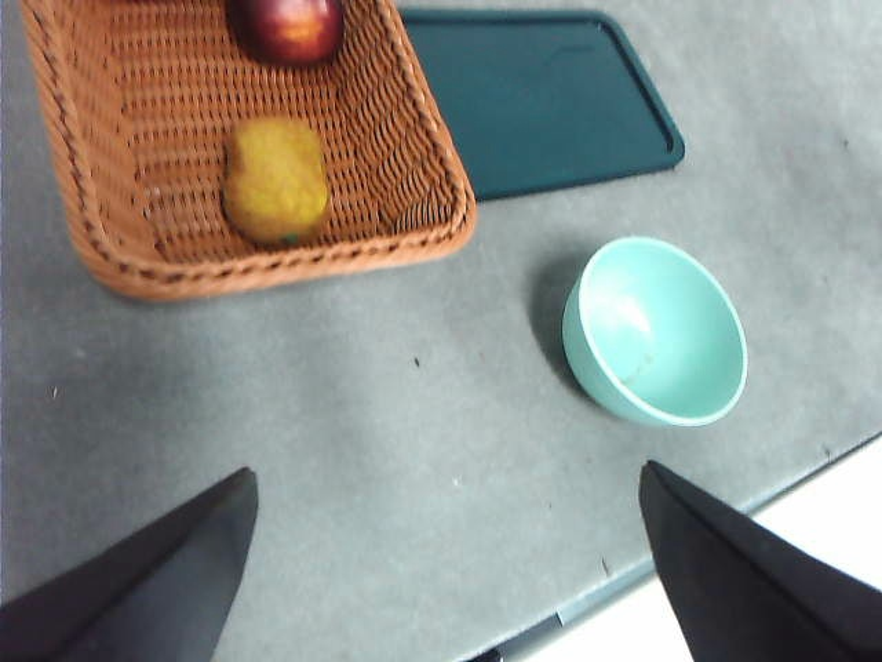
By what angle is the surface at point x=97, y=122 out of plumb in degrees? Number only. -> 21
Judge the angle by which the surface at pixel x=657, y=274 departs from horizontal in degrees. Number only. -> 79
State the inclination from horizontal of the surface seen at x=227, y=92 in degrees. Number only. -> 1
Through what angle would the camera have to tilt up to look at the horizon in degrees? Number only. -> 59
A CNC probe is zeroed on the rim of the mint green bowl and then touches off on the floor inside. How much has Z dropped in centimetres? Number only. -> 5
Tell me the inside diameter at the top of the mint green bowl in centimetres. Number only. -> 11
